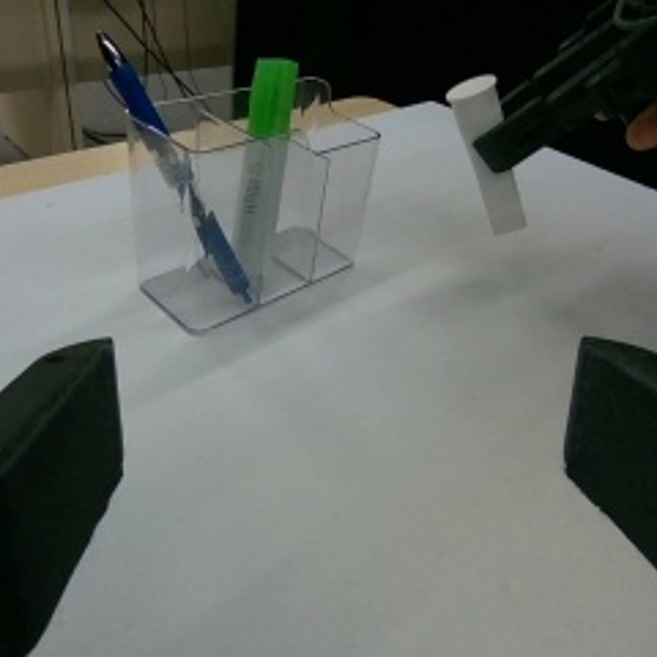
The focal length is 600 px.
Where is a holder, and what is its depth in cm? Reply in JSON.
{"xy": [255, 195], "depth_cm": 28.5}
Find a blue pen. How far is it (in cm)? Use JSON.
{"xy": [121, 75], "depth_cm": 27.1}
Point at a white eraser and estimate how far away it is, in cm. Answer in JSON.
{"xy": [474, 99], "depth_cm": 31.5}
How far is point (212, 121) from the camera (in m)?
0.315
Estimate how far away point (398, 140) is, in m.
0.567
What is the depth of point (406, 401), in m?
0.292
